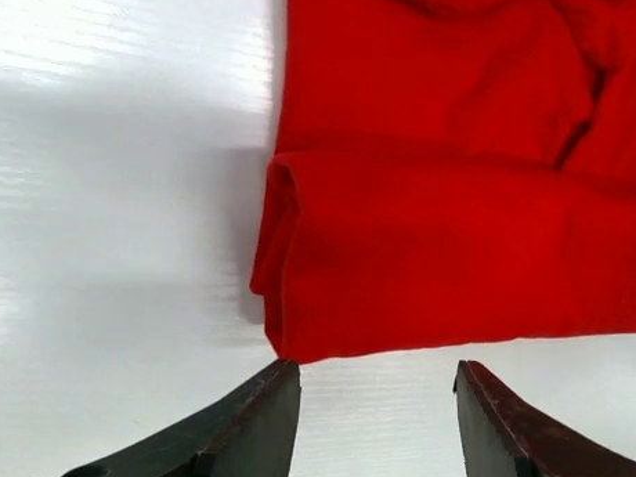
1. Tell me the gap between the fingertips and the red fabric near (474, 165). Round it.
12 cm
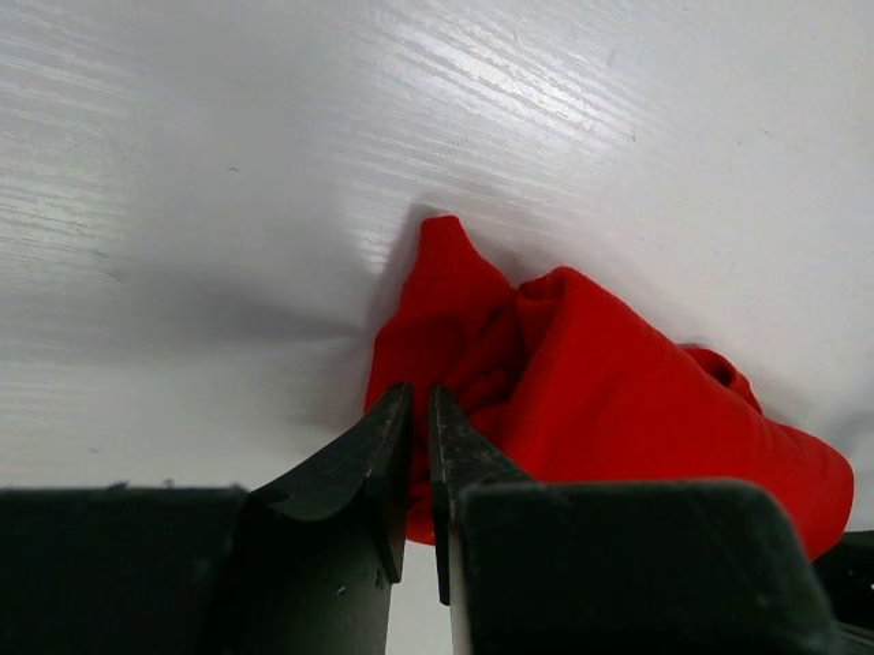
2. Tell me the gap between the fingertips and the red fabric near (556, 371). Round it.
4 cm
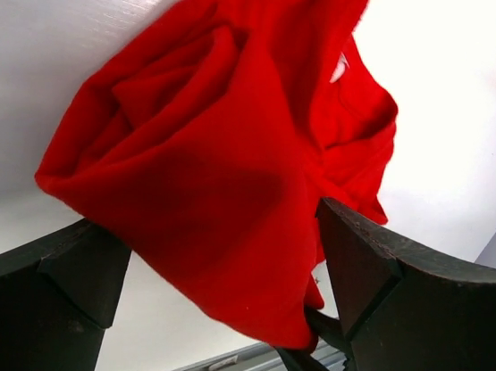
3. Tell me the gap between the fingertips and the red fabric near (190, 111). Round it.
4 cm
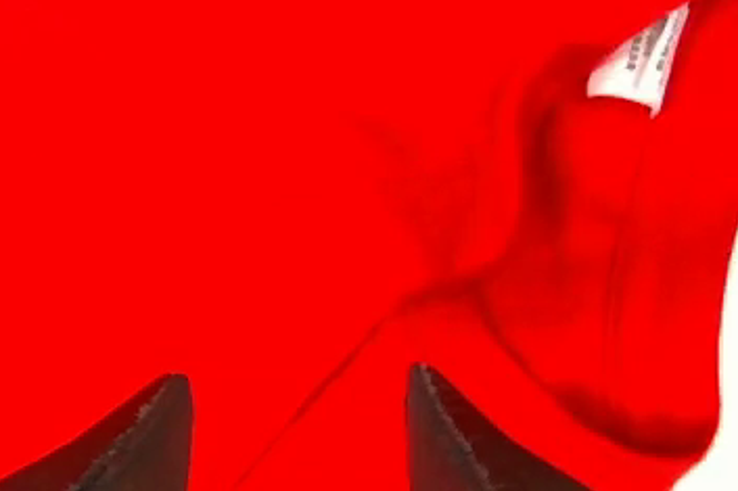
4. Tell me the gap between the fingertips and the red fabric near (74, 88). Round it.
13 cm
